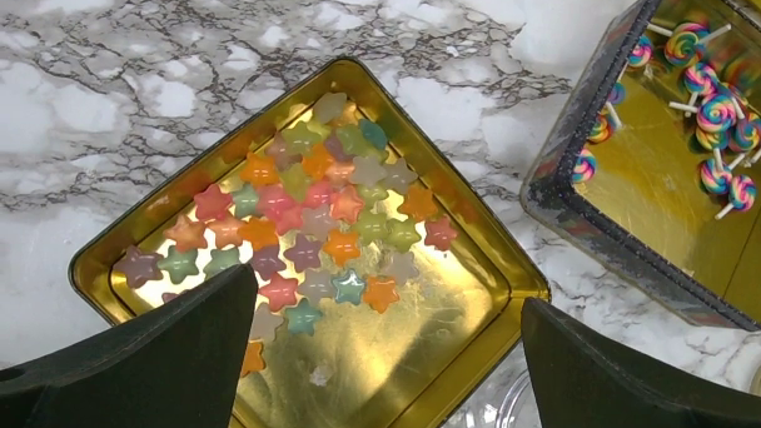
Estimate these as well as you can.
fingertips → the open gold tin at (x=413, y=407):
15.3 centimetres
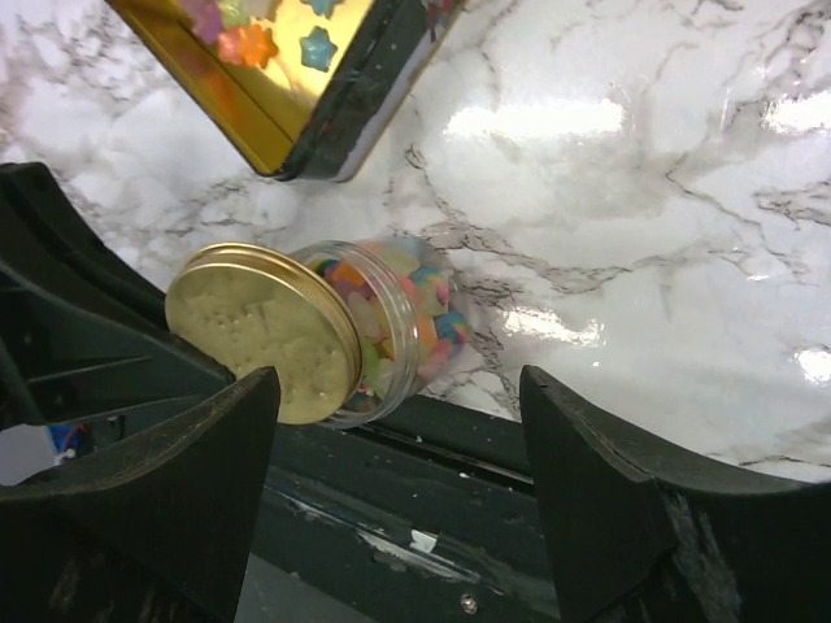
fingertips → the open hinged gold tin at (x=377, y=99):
15.2 centimetres
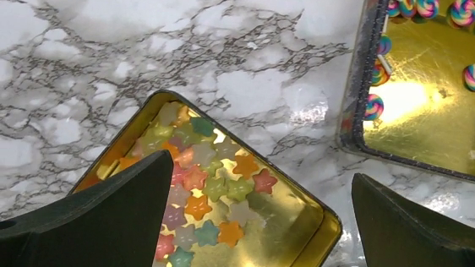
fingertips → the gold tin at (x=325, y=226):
15.2 centimetres
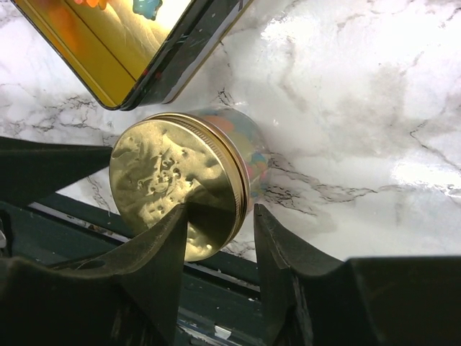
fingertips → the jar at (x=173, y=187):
2.8 centimetres
